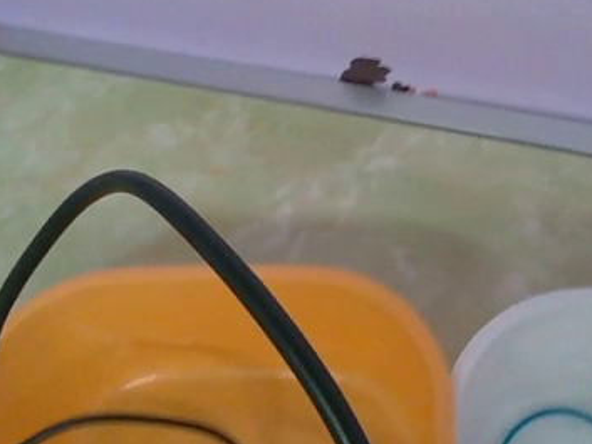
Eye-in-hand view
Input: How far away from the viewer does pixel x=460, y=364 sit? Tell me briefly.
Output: Maybe 20.0cm.
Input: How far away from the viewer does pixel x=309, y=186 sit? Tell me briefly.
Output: Maybe 33.2cm.
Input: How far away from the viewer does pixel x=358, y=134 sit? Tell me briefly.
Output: Maybe 34.6cm.
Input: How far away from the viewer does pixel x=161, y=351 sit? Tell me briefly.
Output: Maybe 26.6cm.
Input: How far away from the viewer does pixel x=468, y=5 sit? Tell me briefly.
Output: Maybe 32.3cm.
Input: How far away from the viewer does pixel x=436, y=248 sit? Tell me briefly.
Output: Maybe 30.0cm.
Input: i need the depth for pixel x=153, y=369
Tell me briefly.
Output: Estimated at 27.3cm.
